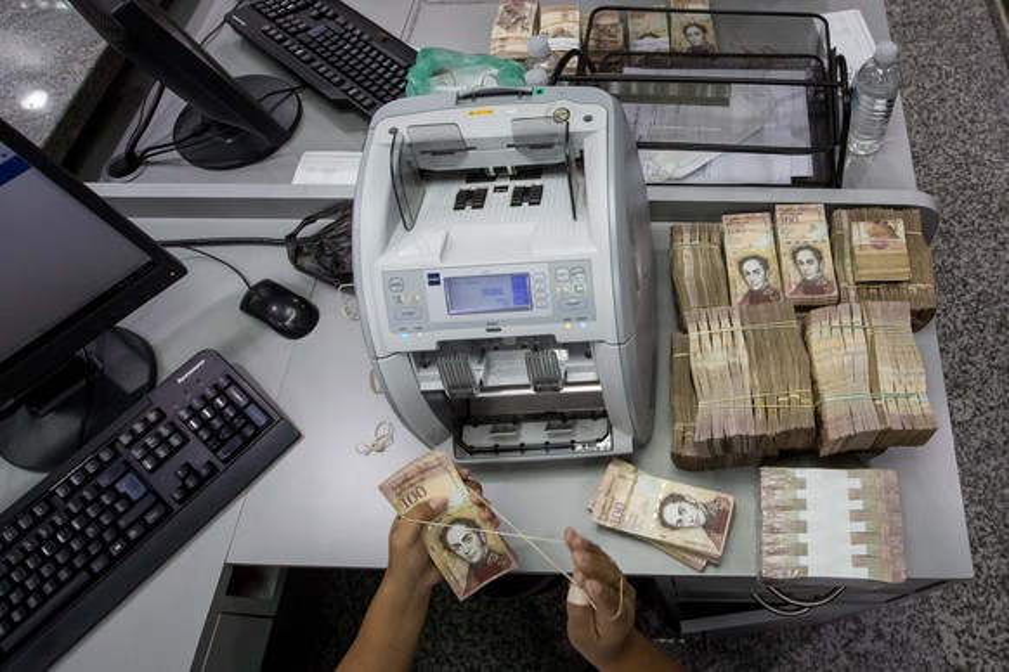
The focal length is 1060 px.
Of the 100 bolivares banknote at (453,525) and the monitor stand at (234,139), the one sitting further away is the monitor stand.
Tip to tip, the 100 bolivares banknote at (453,525) measures about 0.17 meters.
The banded bundle of bills at (742,387) is roughly 0.17 meters across.
At its longest, the monitor stand at (234,139) measures roughly 0.21 meters.
